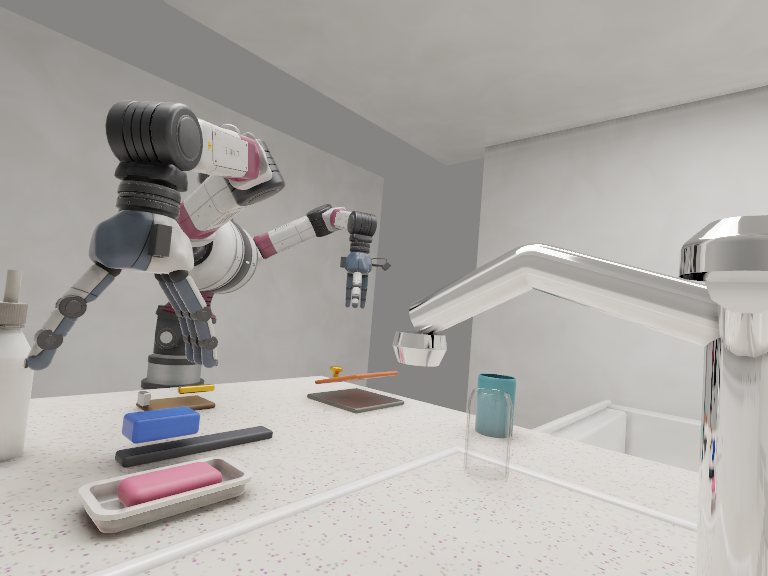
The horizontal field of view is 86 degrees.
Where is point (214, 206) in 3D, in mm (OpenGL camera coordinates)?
(-329, 158, -806)

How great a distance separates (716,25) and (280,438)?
2738 mm

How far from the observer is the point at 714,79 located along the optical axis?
96.73 inches

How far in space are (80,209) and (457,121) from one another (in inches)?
106.47

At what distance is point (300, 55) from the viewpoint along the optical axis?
256.4cm

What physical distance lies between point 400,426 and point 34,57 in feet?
10.420

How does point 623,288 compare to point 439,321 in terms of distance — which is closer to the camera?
point 623,288

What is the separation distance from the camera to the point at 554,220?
3.226 metres

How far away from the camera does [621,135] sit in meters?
2.969

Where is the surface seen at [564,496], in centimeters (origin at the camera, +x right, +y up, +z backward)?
(19.6, -22.6, -45.1)

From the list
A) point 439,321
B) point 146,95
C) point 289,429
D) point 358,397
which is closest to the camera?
point 439,321

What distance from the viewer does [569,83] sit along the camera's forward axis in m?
2.621

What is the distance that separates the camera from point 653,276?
0.673 feet

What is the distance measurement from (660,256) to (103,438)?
10.296ft

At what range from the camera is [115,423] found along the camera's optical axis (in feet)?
1.864

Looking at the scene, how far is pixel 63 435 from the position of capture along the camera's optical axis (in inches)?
19.95

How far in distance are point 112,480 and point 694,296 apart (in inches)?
17.52

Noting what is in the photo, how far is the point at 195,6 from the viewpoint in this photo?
2.207m

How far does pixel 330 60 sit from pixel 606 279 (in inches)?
110.27

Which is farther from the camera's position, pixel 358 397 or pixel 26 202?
pixel 26 202

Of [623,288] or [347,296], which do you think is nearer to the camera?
[623,288]

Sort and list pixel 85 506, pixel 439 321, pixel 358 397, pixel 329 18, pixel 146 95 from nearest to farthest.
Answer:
1. pixel 439 321
2. pixel 85 506
3. pixel 358 397
4. pixel 329 18
5. pixel 146 95

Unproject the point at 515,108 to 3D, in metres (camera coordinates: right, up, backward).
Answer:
(0.945, 1.289, -2.983)
